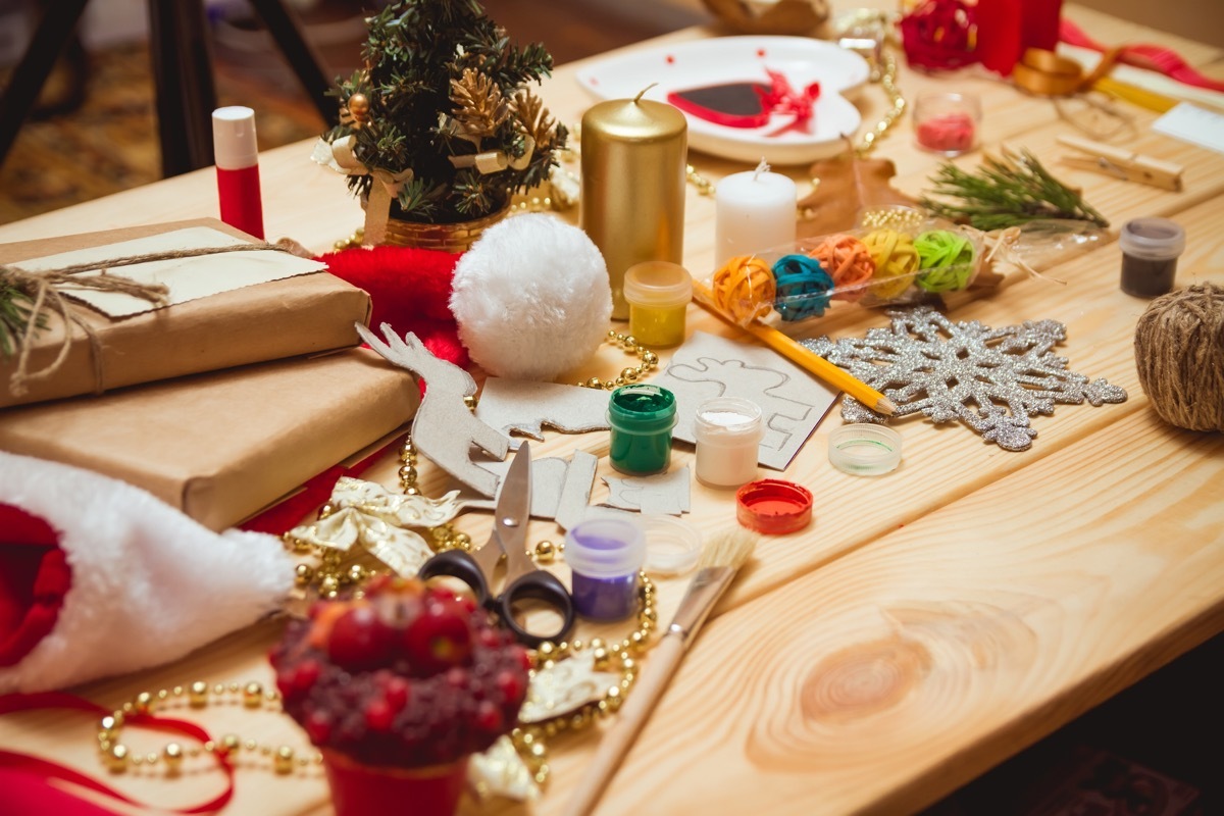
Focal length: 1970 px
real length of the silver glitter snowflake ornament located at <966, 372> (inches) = 5
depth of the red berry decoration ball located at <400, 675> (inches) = 23
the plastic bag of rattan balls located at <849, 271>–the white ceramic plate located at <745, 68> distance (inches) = 11
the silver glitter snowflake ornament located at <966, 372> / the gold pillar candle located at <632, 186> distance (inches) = 6
